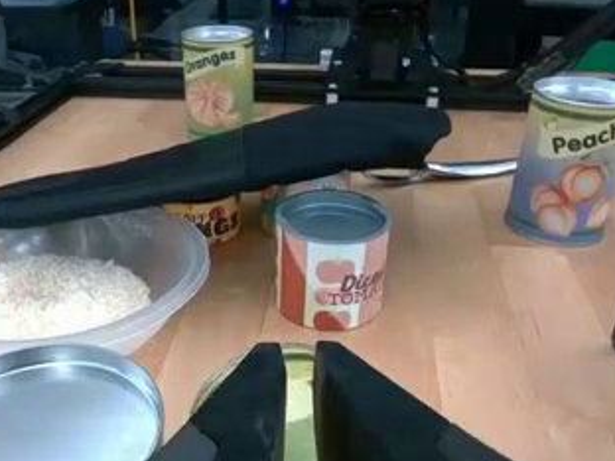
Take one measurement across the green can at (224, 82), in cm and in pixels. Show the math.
Physical span ≈ 5.4 cm
Opposite edges: (186, 82), (253, 82)
Span in pixels = 253 - 186 = 67 px
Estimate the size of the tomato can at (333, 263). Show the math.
Physical span ≈ 7.9 cm
Opposite edges: (333, 190), (333, 329)
Span in pixels = 329 - 190 = 139 px
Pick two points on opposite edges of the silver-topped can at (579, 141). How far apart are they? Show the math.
Physical span ≈ 11.2 cm
Opposite edges: (558, 242), (593, 77)
Span in pixels = √((593 - 558)² + (242 - 77)²) = 169 px
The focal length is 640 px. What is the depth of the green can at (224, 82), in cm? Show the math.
Depth = focal length · physical span / span in pixels = 640 · 5.4 / 67 = 51.6 cm
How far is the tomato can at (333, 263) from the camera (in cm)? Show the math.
Depth = focal length · physical span / span in pixels = 640 · 7.9 / 139 = 36.4 cm
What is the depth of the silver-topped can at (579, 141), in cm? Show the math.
Depth = focal length · physical span / span in pixels = 640 · 11.2 / 169 = 42.4 cm
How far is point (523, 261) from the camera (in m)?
0.418
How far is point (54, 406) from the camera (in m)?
0.172
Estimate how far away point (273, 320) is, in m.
0.368
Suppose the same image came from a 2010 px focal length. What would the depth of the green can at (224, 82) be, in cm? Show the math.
Depth = focal length · physical span / span in pixels = 2010 · 5.4 / 67 = 162.0 cm
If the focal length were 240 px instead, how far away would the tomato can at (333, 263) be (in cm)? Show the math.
Depth = focal length · physical span / span in pixels = 240 · 7.9 / 139 = 13.6 cm
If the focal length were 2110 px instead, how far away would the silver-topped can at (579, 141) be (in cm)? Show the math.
Depth = focal length · physical span / span in pixels = 2110 · 11.2 / 169 = 139.8 cm
